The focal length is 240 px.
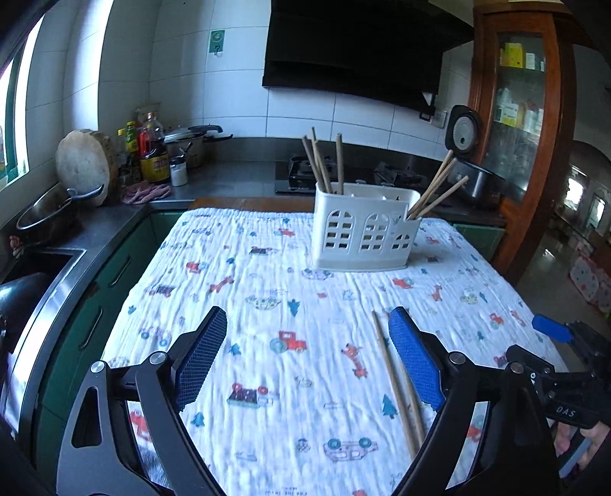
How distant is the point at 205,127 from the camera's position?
846 mm

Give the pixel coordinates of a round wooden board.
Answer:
[86, 164]

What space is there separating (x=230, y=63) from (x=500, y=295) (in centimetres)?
134.2

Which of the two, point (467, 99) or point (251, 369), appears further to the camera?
point (467, 99)

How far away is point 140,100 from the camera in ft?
2.507

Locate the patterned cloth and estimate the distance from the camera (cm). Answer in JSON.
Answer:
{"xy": [267, 290], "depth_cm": 36.5}

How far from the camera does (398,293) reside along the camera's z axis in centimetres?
37.5

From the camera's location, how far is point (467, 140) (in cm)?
100.2

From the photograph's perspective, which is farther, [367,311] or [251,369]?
[367,311]

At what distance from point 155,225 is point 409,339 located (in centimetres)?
83.8

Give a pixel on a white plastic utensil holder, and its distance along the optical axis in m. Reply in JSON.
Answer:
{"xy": [363, 229], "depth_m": 0.378}

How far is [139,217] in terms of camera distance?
1.956ft

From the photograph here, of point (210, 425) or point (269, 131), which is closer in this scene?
point (210, 425)

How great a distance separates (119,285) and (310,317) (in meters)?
0.550

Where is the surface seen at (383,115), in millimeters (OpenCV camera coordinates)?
(399, -695, 1064)

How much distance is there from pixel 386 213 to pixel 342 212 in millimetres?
73

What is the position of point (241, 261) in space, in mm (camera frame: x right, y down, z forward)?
(-123, 27, 421)

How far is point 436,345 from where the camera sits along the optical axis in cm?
7.6

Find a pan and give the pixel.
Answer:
(46,214)

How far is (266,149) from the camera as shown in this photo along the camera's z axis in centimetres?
109.0

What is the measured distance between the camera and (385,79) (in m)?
0.880
